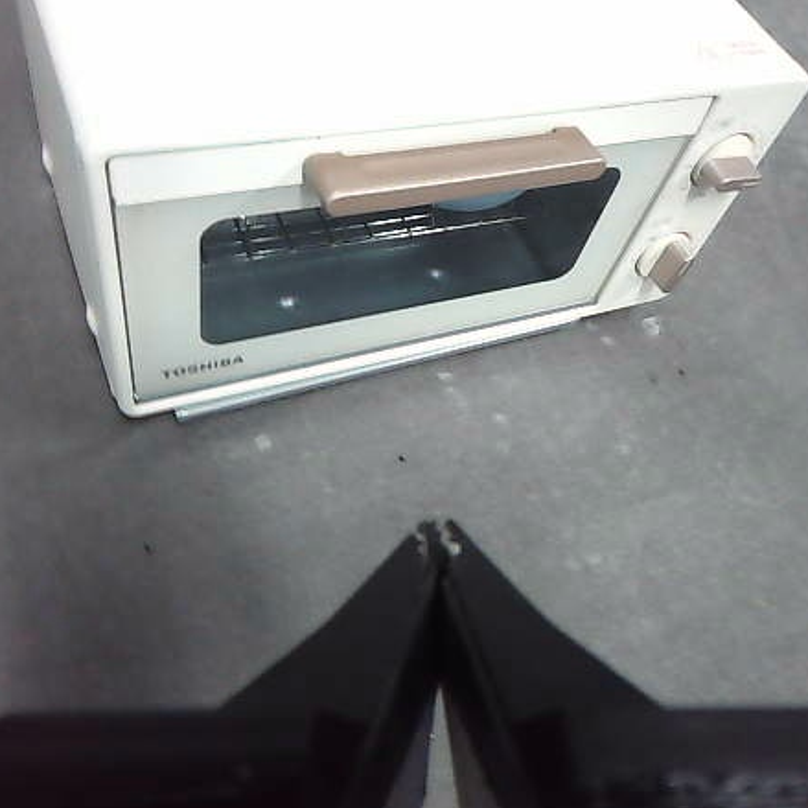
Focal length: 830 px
Q: What side-to-side motion aligns the claw with the tan bar handle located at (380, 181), in cm? Use signs: + is right.
A: -2.4
Q: What's the approach distance from the fingertips to the tan bar handle, in cm?
A: 23.8
